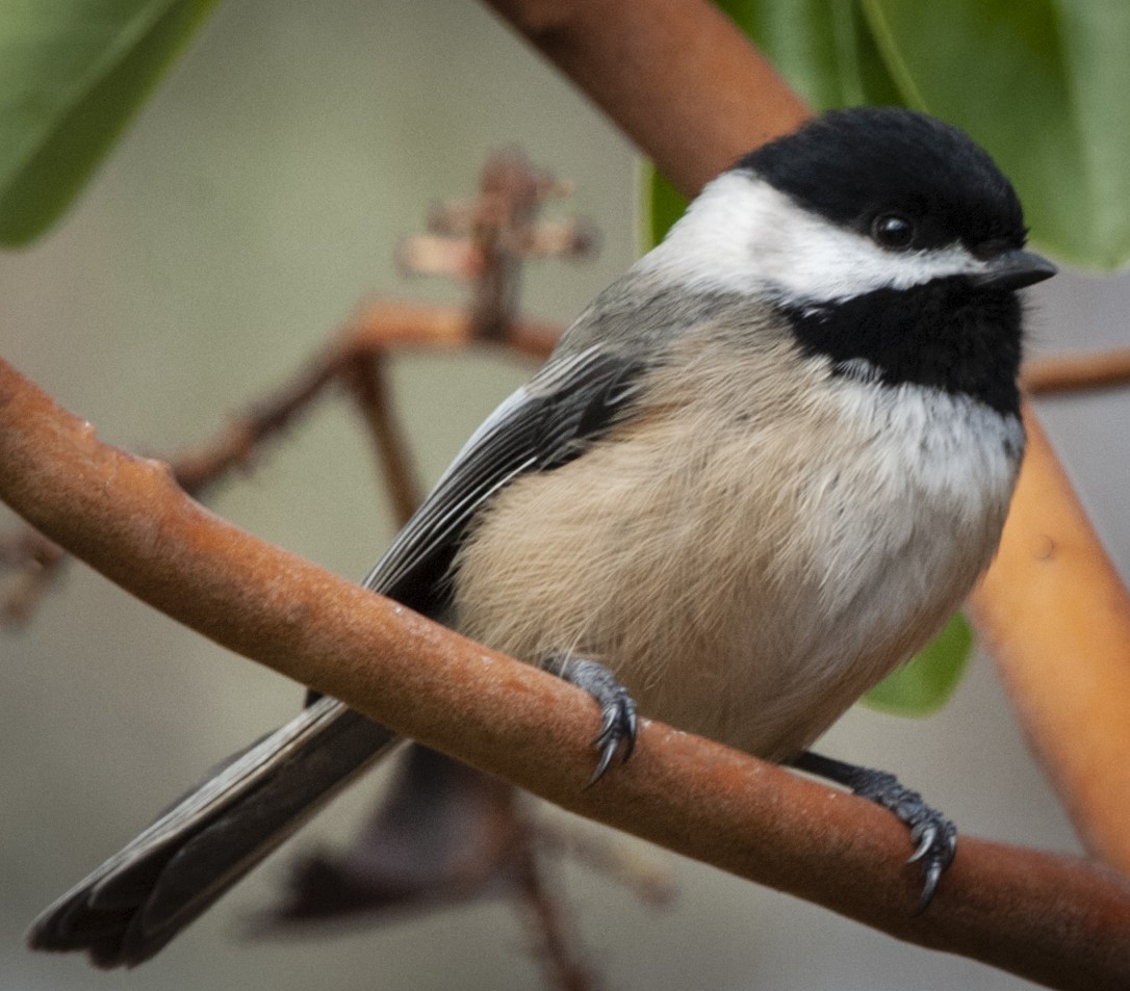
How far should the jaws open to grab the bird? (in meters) 0.065
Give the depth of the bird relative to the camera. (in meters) 0.229
